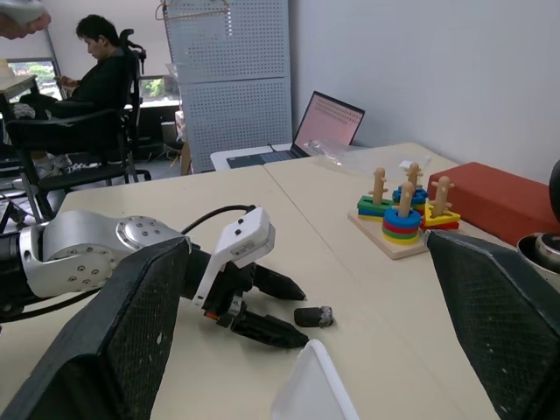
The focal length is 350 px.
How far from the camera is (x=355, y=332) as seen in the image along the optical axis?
35.3 cm

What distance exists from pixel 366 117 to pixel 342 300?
87.6cm

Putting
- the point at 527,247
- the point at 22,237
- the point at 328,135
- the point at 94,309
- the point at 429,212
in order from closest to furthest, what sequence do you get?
the point at 94,309
the point at 22,237
the point at 527,247
the point at 429,212
the point at 328,135

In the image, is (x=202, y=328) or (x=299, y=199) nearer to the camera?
(x=202, y=328)

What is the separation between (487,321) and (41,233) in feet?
1.10

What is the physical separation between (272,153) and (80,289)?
3.836 feet

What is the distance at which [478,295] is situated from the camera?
0.08 meters

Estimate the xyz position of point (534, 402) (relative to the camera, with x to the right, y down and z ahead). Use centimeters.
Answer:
(4.7, 3.5, 6.2)

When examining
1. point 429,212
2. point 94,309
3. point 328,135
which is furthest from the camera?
point 328,135

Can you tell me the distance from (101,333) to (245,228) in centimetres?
25.5

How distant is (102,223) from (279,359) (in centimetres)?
20.7

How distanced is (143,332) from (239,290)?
0.858 feet

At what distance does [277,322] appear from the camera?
329mm

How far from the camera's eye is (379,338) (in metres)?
0.34

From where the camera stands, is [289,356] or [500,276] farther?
[289,356]

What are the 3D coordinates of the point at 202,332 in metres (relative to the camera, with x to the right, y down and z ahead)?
(-0.075, 0.125, 0.355)

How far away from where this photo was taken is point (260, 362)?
32.2 cm

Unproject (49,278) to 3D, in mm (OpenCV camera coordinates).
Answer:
(-184, 55, 276)

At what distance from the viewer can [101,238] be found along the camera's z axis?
0.29 m

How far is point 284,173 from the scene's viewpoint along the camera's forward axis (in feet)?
2.46

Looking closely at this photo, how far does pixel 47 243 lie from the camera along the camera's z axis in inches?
11.25

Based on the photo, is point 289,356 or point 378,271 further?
point 378,271

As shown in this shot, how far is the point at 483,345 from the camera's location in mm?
75
